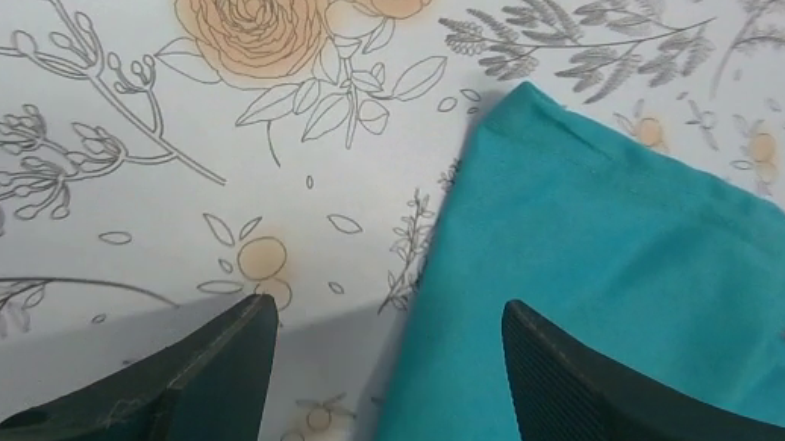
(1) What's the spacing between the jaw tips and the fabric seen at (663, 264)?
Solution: Roughly 10cm.
